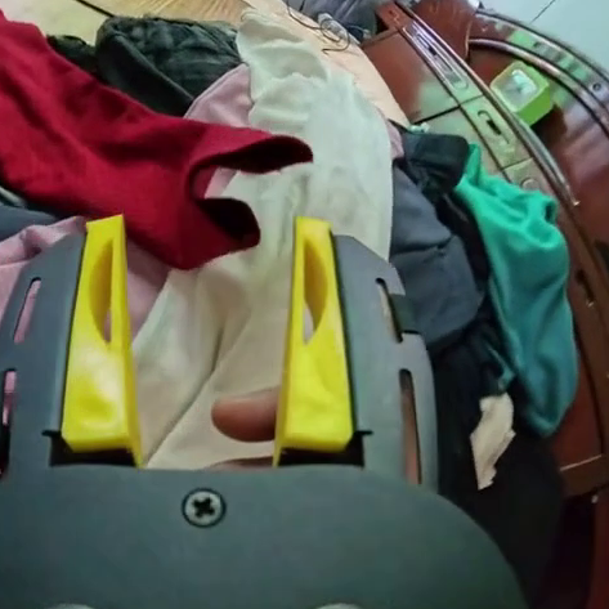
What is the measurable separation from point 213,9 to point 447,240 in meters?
1.03

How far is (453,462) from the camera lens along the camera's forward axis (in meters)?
0.43

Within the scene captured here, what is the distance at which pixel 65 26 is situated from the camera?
46.2cm

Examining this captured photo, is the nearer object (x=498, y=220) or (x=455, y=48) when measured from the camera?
(x=498, y=220)

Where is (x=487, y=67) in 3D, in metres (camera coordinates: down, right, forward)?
(-0.873, 0.790, 1.165)

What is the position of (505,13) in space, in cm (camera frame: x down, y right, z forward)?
(-124.5, 104.4, 121.6)

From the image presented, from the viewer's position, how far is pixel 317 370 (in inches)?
3.00

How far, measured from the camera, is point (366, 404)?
7.4 cm

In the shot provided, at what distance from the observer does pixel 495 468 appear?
1.634 feet

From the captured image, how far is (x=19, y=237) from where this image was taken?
233 millimetres

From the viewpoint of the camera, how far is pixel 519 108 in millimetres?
944

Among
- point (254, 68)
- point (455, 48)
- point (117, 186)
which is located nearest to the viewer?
point (117, 186)

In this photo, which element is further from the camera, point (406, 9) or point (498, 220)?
point (406, 9)

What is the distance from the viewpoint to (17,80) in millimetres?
276

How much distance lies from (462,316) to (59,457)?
52.4 cm

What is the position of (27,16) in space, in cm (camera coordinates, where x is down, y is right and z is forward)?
(-56.3, -52.3, 40.4)

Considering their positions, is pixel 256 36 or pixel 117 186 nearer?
pixel 117 186

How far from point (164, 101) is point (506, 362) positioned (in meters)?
0.68

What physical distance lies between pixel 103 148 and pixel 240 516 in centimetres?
39.1

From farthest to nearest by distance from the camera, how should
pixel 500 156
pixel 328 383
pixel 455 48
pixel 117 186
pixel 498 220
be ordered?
pixel 455 48 → pixel 500 156 → pixel 498 220 → pixel 117 186 → pixel 328 383

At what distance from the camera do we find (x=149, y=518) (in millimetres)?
45

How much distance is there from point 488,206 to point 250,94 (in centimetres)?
52.1

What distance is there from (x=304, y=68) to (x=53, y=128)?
36.5 cm
